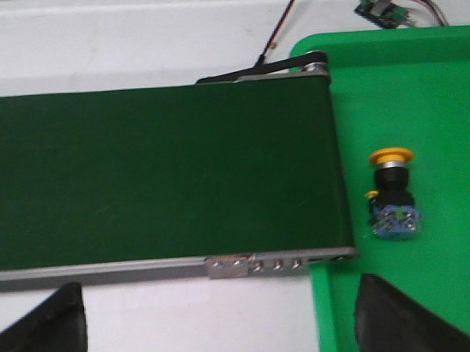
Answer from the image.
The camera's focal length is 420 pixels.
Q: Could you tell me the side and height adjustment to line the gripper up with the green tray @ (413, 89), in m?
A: right 0.194 m; up 0.020 m
